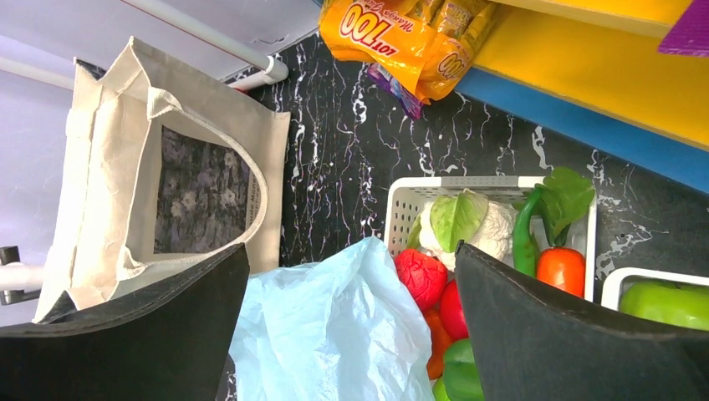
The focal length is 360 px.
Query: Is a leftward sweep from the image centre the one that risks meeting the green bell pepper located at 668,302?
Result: no
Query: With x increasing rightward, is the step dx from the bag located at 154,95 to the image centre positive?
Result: yes
